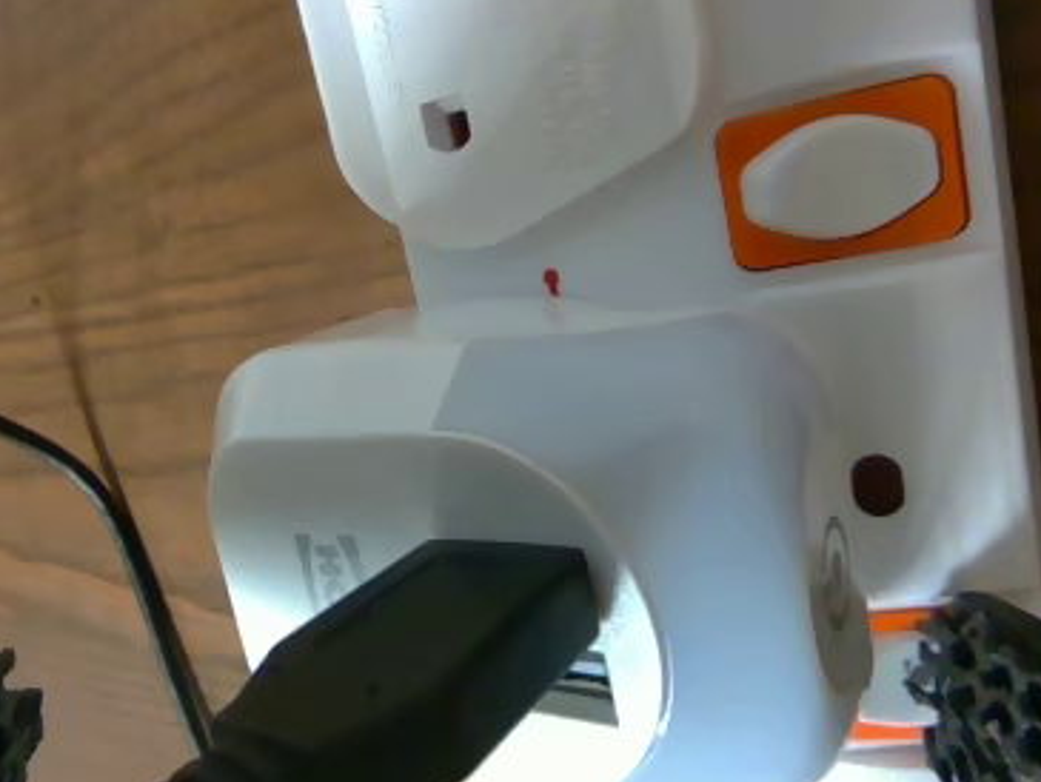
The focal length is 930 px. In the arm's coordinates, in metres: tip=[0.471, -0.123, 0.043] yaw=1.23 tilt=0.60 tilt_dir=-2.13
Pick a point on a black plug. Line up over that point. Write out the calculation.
Black plug: at (377, 706)
Spot straight below the gripper: (649, 506)
Offset right in the image ≈ 0.015 m, after correcting for the viewing angle (in raw pixels, the point is left of the landing spot)
Offset up in the image ≈ 0.024 m, after correcting for the viewing angle (in raw pixels, the point is below the landing spot)
Image right, in the arm's axes = (cos(yaw), sin(yaw)) = (cos(1.23), sin(1.23)) = (0.334, 0.942)
Image up, in the arm's axes = (-sin(yaw), cos(yaw)) = (-0.942, 0.334)
Move = offset right * image right + offset up * image up = 0.015 * (0.334, 0.942) + 0.024 * (-0.942, 0.334) = (-0.018, 0.022) m
Goal = tip + move = (0.471, -0.123) + (-0.018, 0.022) = (0.453, -0.101) m
Distance to move = sqrt((-0.018)^2 + 0.022^2) = 0.028 m
Already lined up (within 0.02 m)? 0.028 >= 0.02, so no
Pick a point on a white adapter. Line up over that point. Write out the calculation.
White adapter: at (651, 44)
Spot straight below the gripper: (649, 506)
Offset right in the image ≈ 0.009 m
Offset up in the image ≈ 0.065 m
Image right, in the arm's axes = (cos(yaw), sin(yaw)) = (cos(1.23), sin(1.23)) = (0.334, 0.942)
Image up, in the arm's axes = (-sin(yaw), cos(yaw)) = (-0.942, 0.334)
Move = offset right * image right + offset up * image up = 0.009 * (0.334, 0.942) + 0.065 * (-0.942, 0.334) = (-0.058, 0.030) m
Goal = tip + move = (0.471, -0.123) + (-0.058, 0.030) = (0.413, -0.093) m
Distance to move = sqrt((-0.058)^2 + 0.030^2) = 0.065 m
Already lined up (within 0.02 m)? 0.065 >= 0.02, so no
